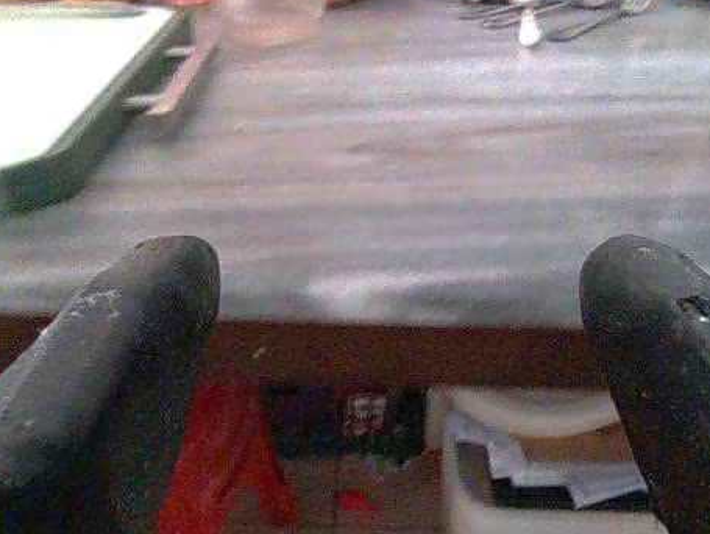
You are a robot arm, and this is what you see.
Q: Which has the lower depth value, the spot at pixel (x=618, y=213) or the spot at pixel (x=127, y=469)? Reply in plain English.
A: the spot at pixel (x=127, y=469)
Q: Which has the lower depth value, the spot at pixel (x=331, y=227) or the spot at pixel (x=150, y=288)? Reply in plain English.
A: the spot at pixel (x=150, y=288)
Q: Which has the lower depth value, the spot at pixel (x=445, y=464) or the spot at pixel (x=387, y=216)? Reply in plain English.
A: the spot at pixel (x=387, y=216)
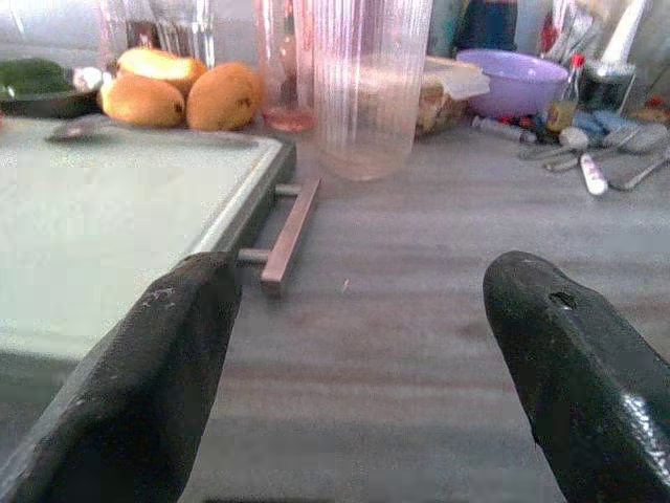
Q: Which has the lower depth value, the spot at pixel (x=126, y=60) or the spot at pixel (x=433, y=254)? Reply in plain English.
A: the spot at pixel (x=433, y=254)
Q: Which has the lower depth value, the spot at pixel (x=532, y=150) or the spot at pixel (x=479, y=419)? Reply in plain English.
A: the spot at pixel (x=479, y=419)
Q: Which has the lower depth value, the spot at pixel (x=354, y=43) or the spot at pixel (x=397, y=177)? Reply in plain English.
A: the spot at pixel (x=354, y=43)
